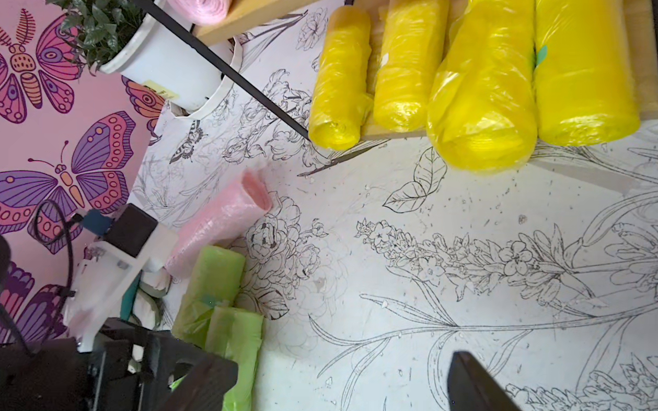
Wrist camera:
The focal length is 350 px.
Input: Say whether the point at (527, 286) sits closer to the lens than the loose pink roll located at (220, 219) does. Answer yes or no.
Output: Yes.
